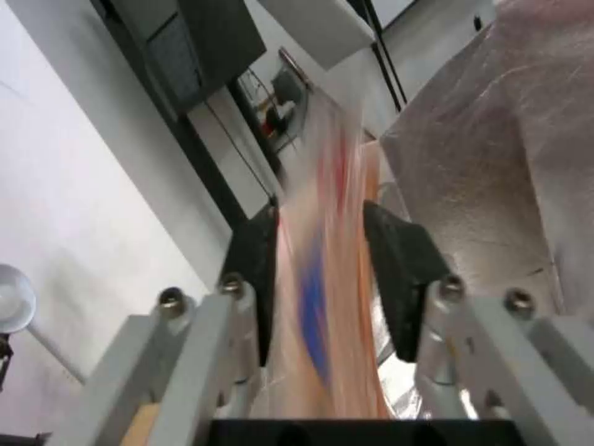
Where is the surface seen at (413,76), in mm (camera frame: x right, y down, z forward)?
(1014, -969, 2612)

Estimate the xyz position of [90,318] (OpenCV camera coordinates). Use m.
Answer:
(-0.602, 0.205, 0.870)

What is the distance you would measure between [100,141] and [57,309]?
18.11 inches

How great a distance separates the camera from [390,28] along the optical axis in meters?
2.473

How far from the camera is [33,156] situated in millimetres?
692

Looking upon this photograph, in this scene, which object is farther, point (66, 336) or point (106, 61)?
point (66, 336)

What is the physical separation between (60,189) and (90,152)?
0.124m

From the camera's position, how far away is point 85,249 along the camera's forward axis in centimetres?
78.3

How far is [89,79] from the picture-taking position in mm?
685

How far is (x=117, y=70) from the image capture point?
76.6 centimetres

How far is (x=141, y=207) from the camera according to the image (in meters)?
0.726

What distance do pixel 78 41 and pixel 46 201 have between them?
0.301 m

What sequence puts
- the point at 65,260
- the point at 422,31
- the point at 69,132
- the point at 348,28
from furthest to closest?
1. the point at 422,31
2. the point at 348,28
3. the point at 65,260
4. the point at 69,132

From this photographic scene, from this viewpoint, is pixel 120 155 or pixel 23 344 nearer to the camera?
pixel 120 155

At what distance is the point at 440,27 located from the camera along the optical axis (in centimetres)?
246.5

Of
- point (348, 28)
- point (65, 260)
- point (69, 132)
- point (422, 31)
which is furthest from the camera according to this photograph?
point (422, 31)

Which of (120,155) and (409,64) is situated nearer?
(120,155)

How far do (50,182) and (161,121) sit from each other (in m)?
0.286

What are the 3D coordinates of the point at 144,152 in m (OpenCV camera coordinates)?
(-0.390, -0.138, 0.764)

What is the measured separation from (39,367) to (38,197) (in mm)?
429

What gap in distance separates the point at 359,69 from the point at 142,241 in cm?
225.6

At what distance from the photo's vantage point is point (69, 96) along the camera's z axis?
63.5 cm

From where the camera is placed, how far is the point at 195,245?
32.51 inches
